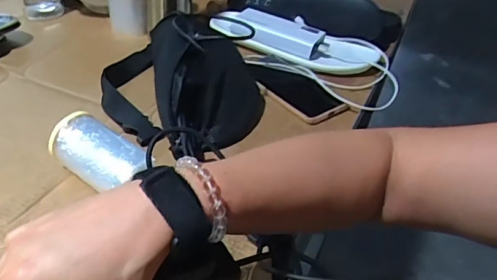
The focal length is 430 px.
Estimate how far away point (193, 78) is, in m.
0.55
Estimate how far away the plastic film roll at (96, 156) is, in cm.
46.7
